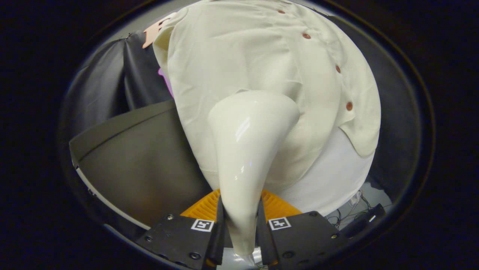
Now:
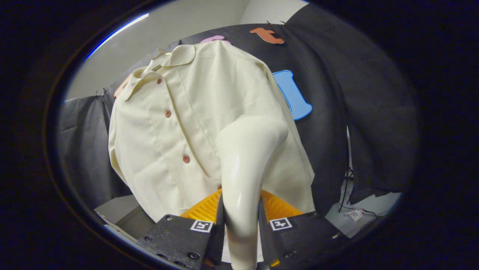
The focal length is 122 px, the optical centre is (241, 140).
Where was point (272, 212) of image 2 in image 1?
on the gripper
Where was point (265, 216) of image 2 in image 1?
on the gripper
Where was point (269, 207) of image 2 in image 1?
on the gripper
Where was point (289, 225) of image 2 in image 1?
on the gripper
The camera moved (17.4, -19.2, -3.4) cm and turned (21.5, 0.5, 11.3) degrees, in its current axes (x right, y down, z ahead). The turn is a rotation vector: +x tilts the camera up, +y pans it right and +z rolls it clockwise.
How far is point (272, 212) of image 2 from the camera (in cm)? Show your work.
Same point in image 1: it moves with the camera, so can't triangulate
Depth ≈ 8.3 cm
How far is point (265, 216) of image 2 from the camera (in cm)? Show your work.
Same point in image 1: it moves with the camera, so can't triangulate
Depth ≈ 7.8 cm
